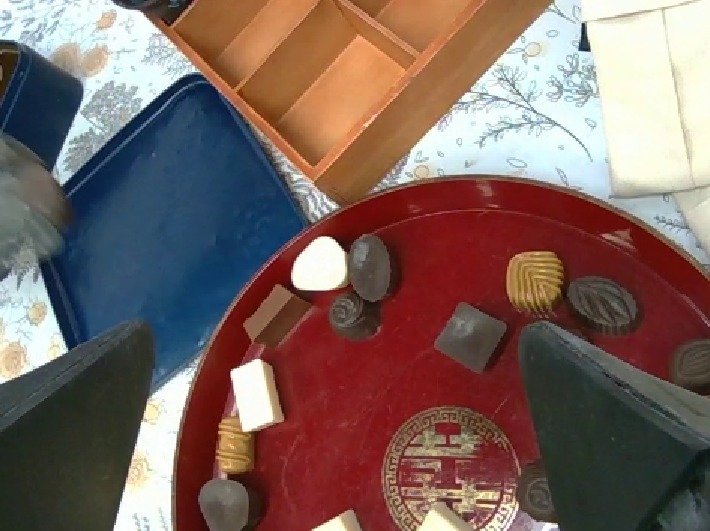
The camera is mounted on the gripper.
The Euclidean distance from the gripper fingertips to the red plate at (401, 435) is 20.2 cm.
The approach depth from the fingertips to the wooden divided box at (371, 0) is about 30.3 cm.
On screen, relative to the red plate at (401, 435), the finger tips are higher.
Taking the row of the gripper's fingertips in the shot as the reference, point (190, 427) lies below it.
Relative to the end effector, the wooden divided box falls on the right.
